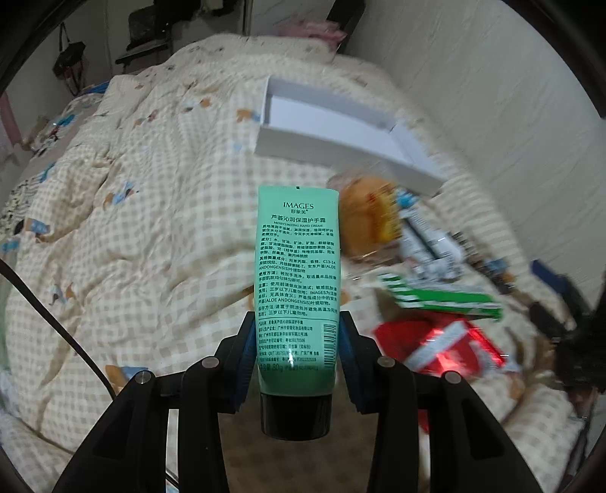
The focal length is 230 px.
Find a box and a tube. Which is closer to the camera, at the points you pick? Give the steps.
Box: pixel (308, 124), depth ≈ 30.3 cm
Tube: pixel (297, 262), depth ≈ 11.0 cm
Comparison: 11.0 < 30.3
Closer to the camera: tube
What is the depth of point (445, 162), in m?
0.314
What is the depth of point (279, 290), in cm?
10.6
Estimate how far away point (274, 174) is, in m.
0.224
